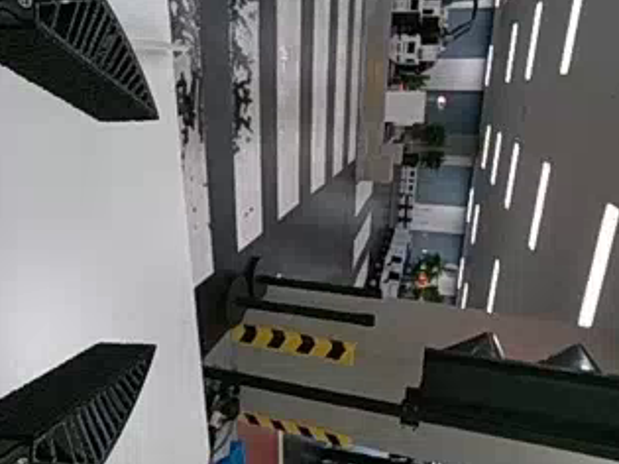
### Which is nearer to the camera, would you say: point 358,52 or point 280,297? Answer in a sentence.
That's point 280,297.

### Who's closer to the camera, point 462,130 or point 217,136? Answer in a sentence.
It's point 217,136.

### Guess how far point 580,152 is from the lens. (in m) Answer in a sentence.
It's roughly 4.58 m from the lens.

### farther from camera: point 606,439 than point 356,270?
no

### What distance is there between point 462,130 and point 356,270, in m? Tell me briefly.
Close to 8.66 m.

